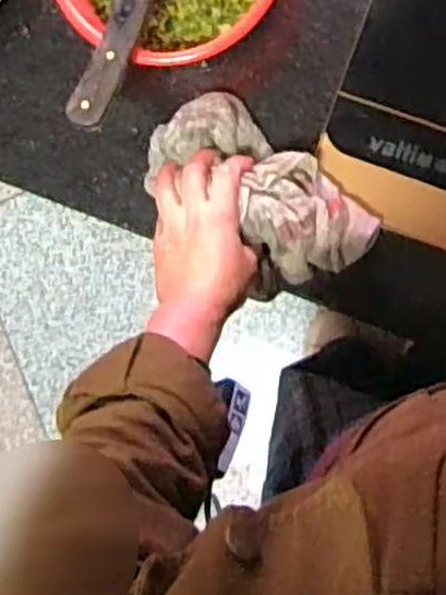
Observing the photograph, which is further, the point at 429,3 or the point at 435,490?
the point at 429,3

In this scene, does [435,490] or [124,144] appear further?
[124,144]

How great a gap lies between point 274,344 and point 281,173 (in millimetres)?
803

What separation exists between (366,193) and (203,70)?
0.591 feet

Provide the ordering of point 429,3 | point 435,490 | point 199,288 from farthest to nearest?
point 429,3
point 199,288
point 435,490

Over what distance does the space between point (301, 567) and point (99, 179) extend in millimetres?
450

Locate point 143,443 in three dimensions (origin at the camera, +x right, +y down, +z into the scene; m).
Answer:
(-0.046, 0.082, 0.465)

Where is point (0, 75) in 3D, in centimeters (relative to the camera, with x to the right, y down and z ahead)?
(-19.7, -19.6, 67.4)

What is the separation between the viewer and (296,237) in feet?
1.978

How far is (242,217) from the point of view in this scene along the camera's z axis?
1.962ft

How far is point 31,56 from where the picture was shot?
66.7 cm

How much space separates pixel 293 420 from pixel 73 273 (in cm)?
69.2

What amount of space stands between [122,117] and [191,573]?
18.04 inches

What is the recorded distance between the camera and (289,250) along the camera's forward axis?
1.996ft

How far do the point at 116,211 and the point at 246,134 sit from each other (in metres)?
0.133

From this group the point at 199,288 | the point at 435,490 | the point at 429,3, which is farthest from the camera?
the point at 429,3

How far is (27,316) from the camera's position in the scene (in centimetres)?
143.6

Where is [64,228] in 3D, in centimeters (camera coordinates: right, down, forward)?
(-28.8, -12.8, 142.0)

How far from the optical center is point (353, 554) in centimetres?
27.4

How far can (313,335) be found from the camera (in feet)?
4.527

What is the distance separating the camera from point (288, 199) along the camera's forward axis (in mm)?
598

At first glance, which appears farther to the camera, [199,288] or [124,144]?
[124,144]

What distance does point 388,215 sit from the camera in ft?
2.083
